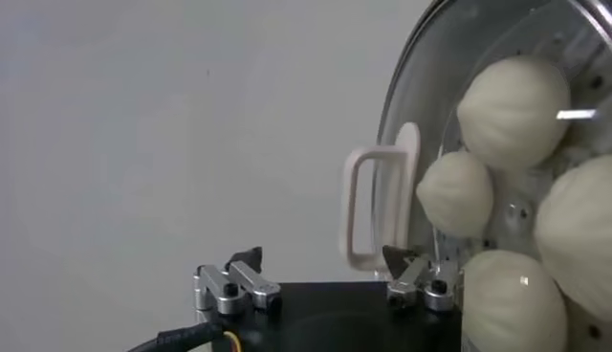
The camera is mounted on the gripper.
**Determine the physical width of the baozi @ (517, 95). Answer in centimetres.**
6.6

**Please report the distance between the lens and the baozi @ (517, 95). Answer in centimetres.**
19.9

